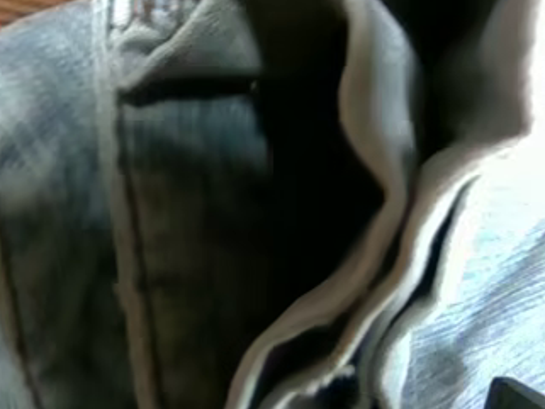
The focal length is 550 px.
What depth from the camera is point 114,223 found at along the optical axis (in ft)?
0.299

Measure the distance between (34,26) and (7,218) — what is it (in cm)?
3.1

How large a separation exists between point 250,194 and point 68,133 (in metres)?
0.034

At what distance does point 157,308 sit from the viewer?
0.310 feet

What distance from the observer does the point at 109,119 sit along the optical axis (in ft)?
0.291

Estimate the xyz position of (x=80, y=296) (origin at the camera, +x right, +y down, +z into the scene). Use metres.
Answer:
(-0.032, 0.015, 0.090)

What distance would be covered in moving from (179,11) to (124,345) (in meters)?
0.059

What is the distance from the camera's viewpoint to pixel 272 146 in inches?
4.03

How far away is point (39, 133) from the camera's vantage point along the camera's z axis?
0.272 feet

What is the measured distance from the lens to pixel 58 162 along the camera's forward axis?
0.085 m

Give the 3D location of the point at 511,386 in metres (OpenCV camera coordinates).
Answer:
(0.038, 0.029, 0.092)

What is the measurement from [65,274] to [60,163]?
0.018 metres

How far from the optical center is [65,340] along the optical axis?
0.090 metres

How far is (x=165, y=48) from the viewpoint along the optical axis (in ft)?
0.300

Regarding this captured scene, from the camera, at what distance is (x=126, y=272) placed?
0.093m

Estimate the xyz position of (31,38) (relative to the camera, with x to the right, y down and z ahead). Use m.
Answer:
(-0.038, -0.026, 0.083)

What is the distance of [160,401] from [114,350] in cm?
1.2
